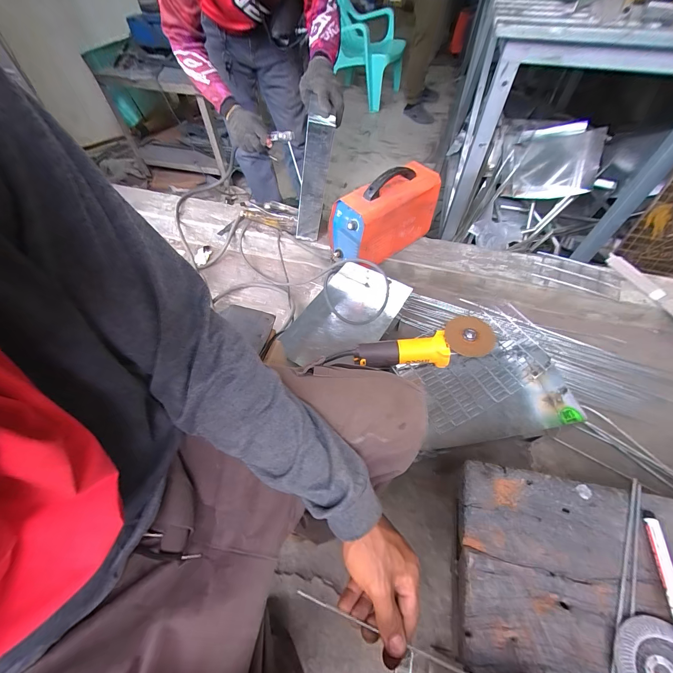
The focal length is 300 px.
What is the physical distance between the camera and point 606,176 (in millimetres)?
1443

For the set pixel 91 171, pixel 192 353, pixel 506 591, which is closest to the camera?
pixel 91 171

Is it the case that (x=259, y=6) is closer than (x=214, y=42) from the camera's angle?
Yes

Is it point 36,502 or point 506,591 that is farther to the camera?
point 506,591

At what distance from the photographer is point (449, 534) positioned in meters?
0.66

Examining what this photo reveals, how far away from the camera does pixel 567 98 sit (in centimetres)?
166.3

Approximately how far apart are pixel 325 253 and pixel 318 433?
0.80m

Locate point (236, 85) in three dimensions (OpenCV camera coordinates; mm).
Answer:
(-374, -938, 1121)

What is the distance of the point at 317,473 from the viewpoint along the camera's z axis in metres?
0.31

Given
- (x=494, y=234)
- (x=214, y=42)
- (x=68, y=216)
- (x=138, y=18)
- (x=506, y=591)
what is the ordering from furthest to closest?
1. (x=138, y=18)
2. (x=494, y=234)
3. (x=214, y=42)
4. (x=506, y=591)
5. (x=68, y=216)

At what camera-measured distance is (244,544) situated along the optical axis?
0.32 metres

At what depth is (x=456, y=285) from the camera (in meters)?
1.01

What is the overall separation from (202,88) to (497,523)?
1257mm

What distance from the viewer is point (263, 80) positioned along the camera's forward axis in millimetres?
1089

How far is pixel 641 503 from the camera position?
34.3 cm

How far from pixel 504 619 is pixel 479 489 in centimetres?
11.6

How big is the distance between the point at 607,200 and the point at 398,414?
1800mm

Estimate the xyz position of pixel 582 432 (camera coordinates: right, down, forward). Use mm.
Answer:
(620, 242, 758)

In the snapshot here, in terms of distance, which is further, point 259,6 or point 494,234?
point 494,234

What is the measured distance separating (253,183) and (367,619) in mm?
1580

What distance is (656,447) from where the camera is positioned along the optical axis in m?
0.76

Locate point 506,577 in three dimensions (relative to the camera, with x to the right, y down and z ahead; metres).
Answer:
(0.178, 0.254, 0.316)

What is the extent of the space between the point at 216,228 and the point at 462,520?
1.13 m
